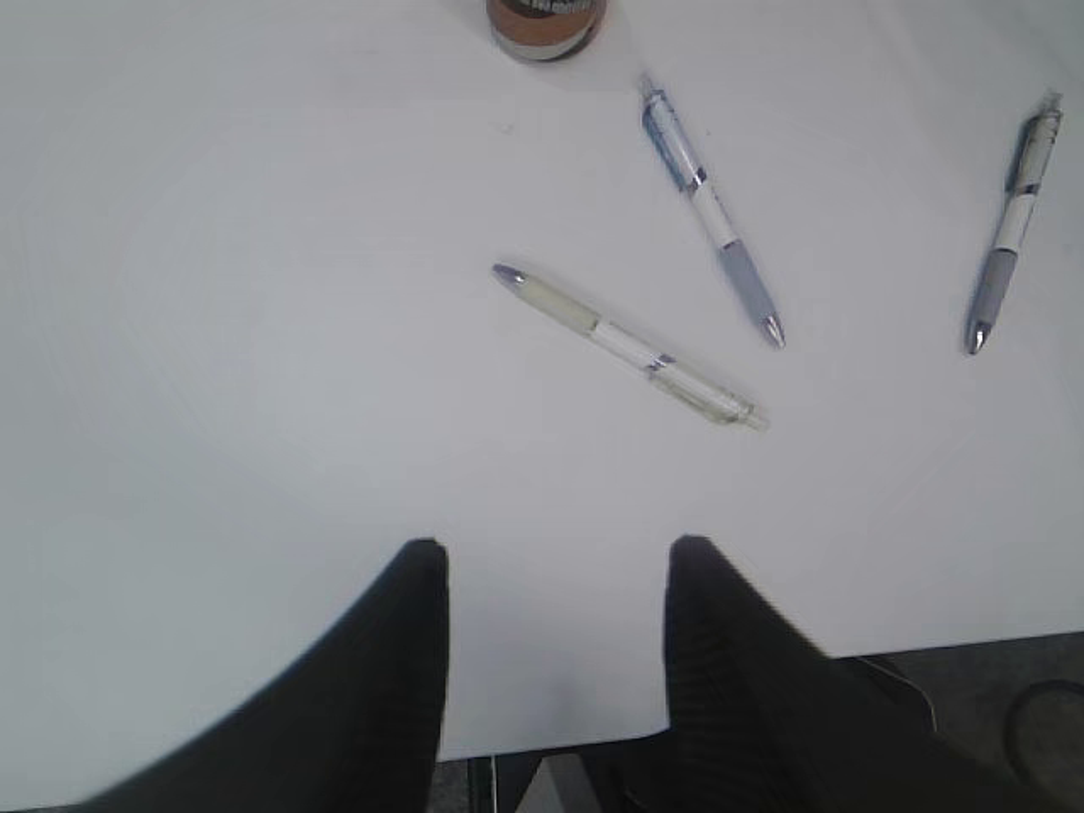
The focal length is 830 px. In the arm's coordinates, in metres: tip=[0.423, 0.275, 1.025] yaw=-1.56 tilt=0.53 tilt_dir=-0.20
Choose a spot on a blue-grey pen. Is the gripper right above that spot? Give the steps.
Blue-grey pen: at (661, 119)
Where the gripper would land: (481, 534)
Gap right in the picture: about 0.083 m
Gap up in the picture: about 0.196 m
Picture right, in the arm's axes = (cos(yaw), sin(yaw)) = (cos(-1.56), sin(-1.56)) = (0.011, -1.000)
Picture up, in the arm's axes = (-sin(yaw), cos(yaw)) = (1.000, 0.011)
Move = gap right * picture right + gap up * picture up = 0.083 * (0.011, -1.000) + 0.196 * (1.000, 0.011) = (0.197, -0.081) m
New position = tip + move = (0.423, 0.275) + (0.197, -0.081) = (0.620, 0.194) m
Length of the move = sqrt(0.197^2 + (-0.081)^2) = 0.213 m
Lined up (within 0.02 m)? 0.213 >= 0.02, so no
